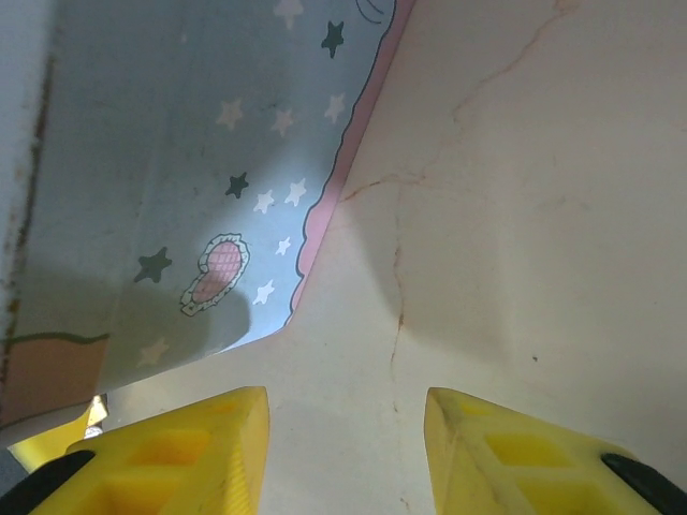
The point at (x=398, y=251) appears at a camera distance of 0.10 meters.
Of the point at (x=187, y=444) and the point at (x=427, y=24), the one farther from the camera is the point at (x=427, y=24).
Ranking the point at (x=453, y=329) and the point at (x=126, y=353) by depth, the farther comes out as the point at (x=453, y=329).
